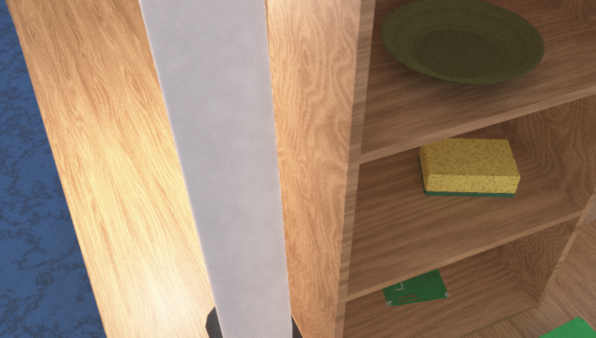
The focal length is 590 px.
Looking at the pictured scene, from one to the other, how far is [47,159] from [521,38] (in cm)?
209.9

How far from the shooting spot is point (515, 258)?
2.632 feet

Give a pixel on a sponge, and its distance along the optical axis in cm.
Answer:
(469,168), 65.7 cm

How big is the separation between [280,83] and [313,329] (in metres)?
0.310

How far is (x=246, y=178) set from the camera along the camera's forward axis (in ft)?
1.186

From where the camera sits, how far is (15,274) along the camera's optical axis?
6.185 ft

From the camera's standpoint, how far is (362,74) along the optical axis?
1.283 feet

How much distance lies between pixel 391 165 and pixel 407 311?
8.19 inches

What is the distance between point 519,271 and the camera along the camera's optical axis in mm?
801

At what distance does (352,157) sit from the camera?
1.450 ft

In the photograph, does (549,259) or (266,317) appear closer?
(266,317)

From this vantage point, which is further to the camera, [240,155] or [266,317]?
[266,317]

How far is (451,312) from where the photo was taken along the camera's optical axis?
30.60 inches

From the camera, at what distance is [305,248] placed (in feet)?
2.072

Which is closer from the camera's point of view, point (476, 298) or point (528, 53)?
point (528, 53)

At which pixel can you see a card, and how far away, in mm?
[416, 289], 802 mm

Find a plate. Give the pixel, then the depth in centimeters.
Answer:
(462, 41), 55.1 centimeters

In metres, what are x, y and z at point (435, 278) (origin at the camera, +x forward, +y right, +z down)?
(0.815, 0.191, 0.152)

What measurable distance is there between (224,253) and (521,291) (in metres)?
0.538

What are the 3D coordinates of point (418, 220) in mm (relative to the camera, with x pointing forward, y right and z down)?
(645, 132, 56)
